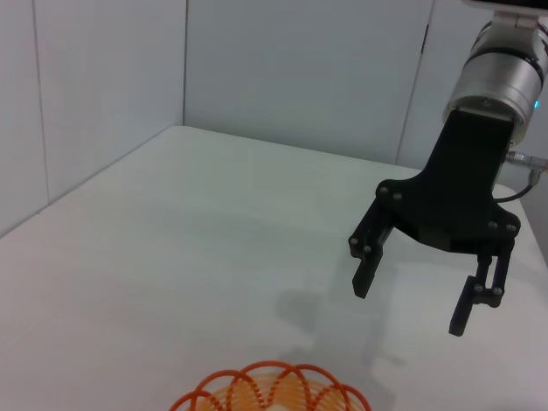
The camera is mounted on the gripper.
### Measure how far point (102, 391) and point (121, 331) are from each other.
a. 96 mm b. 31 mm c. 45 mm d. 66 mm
d.

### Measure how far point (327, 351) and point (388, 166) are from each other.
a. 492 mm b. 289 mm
a.

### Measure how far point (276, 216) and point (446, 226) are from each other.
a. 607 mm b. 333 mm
b.

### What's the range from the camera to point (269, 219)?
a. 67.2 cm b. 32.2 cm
a.

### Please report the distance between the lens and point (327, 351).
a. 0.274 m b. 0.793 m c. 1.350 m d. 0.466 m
d.

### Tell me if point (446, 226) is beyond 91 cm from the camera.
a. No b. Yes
a.

